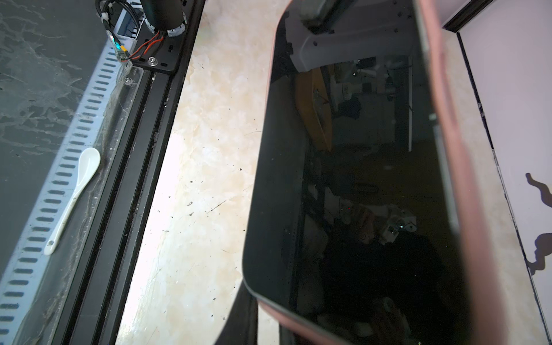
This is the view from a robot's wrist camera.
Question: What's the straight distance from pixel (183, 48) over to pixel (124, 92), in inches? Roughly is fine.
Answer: 5

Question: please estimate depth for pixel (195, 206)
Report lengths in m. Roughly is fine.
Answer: 0.29

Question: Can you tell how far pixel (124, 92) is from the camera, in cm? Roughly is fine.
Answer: 31

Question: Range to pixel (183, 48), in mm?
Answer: 360

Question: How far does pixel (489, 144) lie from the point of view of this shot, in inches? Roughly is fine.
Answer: 18

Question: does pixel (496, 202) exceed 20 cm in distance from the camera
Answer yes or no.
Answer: yes

